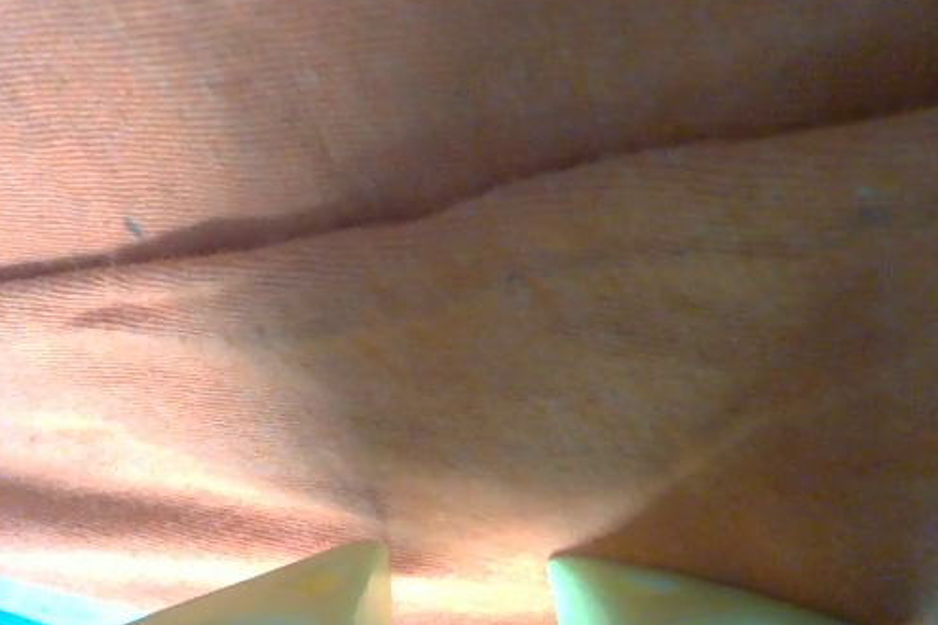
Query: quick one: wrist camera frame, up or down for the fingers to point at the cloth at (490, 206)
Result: up
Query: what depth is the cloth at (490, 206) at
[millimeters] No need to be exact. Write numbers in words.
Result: sixty-two millimetres
